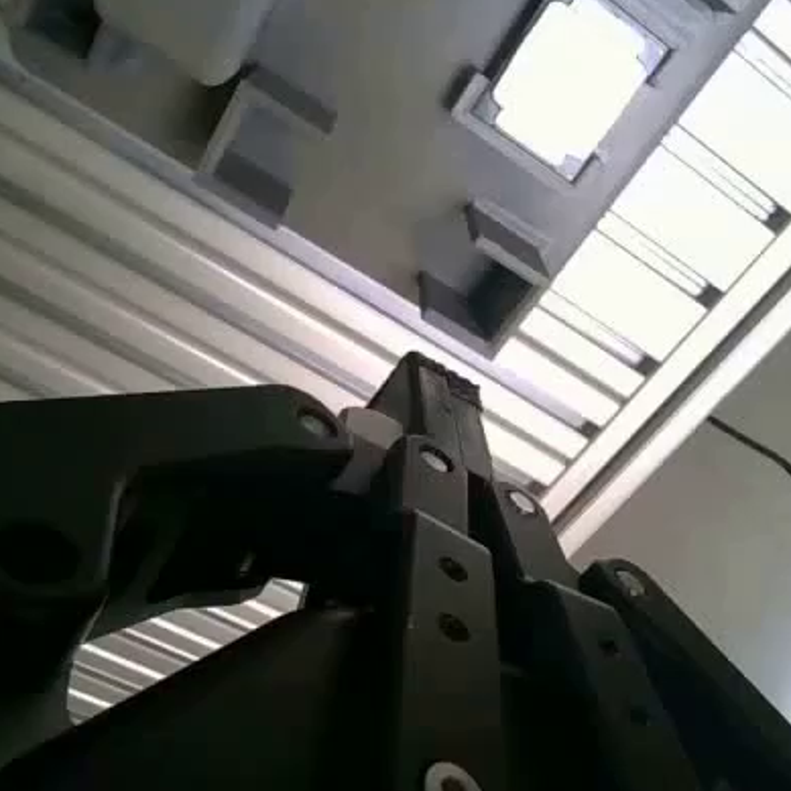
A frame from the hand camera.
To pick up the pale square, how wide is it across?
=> The true width of the pale square is 0.043 m.
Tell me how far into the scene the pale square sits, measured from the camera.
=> The camera's distance to the pale square comes out to 0.276 m.
